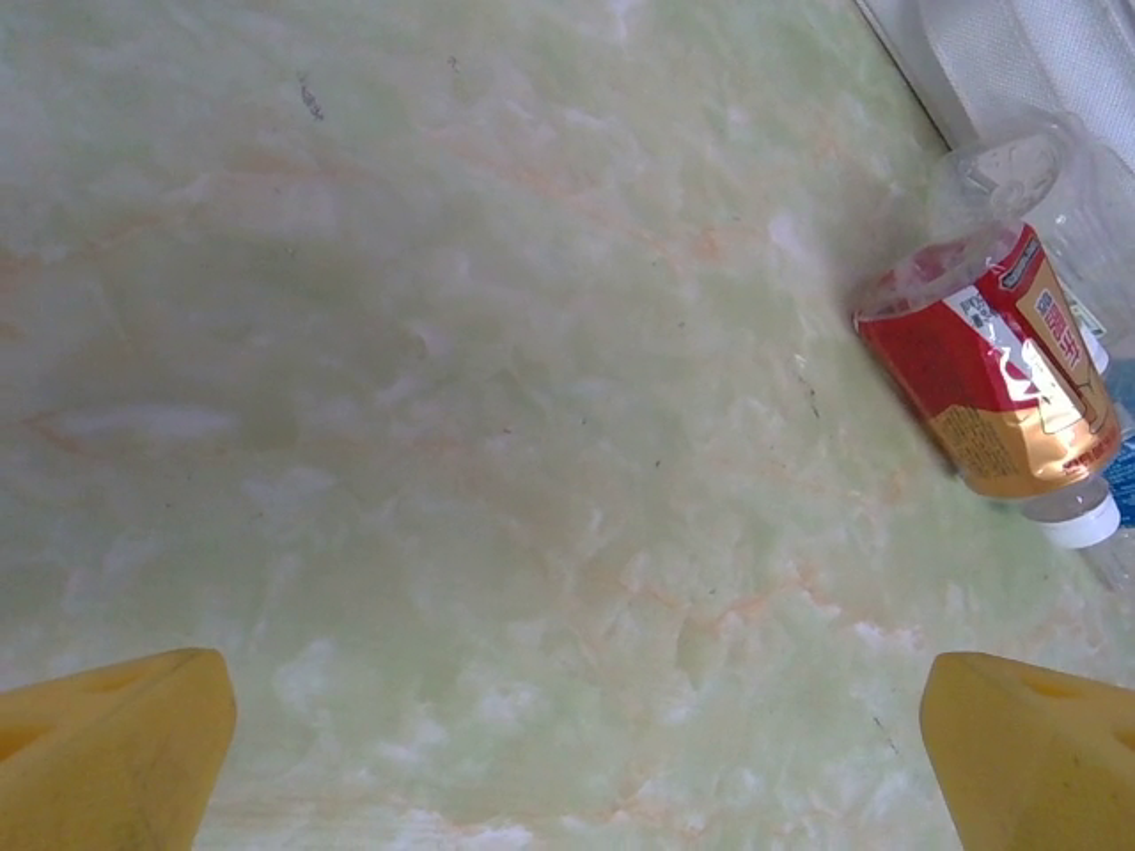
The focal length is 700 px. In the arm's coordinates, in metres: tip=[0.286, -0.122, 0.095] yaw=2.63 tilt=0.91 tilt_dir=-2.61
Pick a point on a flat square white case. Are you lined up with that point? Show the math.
Flat square white case: pixel (1048, 54)
Where the gripper would land, going straight down: (387, 622)
Gap right in the image ≈ 0.237 m
Gap up in the image ≈ 0.225 m
Image right, in the arm's axes = (cos(yaw), sin(yaw)) = (cos(2.63), sin(2.63)) = (-0.872, 0.490)
Image up, in the arm's axes = (-sin(yaw), cos(yaw)) = (-0.490, -0.872)
Move = gap right × image right + gap up × image up = 0.237 × (-0.872, 0.490) + 0.225 × (-0.490, -0.872) = (-0.317, -0.080) m
Target = tip + move = (0.286, -0.122) + (-0.317, -0.080) = (-0.031, -0.202) m
Distance to move = √((-0.317)² + (-0.080)²) = 0.327 m
Lined up (within 0.02 m)? 0.327 ≥ 0.02, so no
